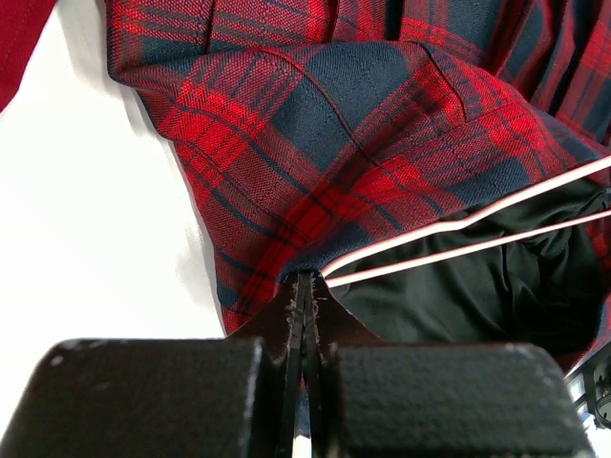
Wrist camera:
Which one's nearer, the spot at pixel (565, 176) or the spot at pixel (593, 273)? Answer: The spot at pixel (565, 176)
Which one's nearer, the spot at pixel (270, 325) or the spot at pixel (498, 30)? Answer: The spot at pixel (270, 325)
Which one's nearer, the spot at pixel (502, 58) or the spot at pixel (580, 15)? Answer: The spot at pixel (502, 58)
